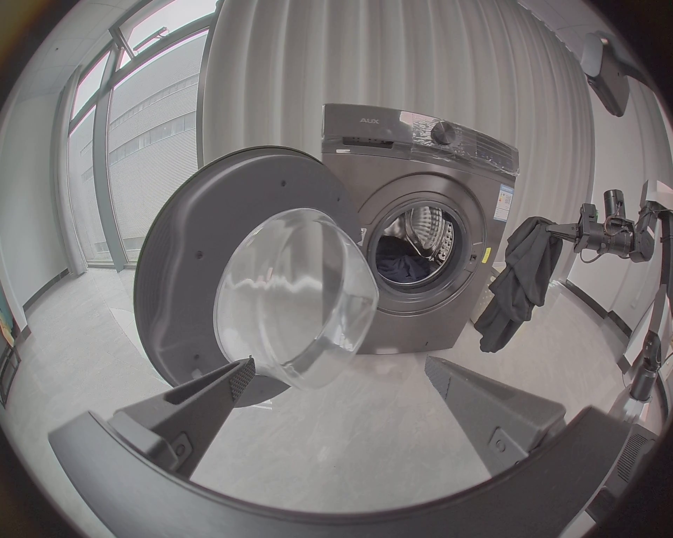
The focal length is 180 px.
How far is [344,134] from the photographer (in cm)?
35.5

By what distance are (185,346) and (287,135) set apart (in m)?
0.949

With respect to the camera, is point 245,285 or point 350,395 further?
point 350,395

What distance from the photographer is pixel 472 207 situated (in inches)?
17.13

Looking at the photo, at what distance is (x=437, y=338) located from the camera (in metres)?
0.666

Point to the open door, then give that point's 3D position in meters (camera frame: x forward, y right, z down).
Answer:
[245, 260], at (0.195, -0.104, -0.009)

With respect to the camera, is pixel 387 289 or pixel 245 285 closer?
pixel 245 285

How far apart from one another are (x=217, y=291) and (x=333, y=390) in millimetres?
583

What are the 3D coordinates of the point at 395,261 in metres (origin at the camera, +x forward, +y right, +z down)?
(0.707, 0.237, -0.027)

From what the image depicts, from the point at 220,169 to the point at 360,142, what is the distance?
0.337 m

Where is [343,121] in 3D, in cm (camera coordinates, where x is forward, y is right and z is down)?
(34.6, 1.7, -33.4)

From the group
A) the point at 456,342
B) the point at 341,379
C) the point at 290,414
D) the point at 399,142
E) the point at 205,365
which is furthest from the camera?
the point at 456,342

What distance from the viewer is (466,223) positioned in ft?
1.512

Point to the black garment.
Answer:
(519,280)

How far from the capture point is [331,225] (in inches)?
11.20

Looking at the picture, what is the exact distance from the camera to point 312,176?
0.808ft

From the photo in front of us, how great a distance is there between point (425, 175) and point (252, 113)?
0.881 meters

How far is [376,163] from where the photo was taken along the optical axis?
1.288 feet

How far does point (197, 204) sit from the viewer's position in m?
0.136
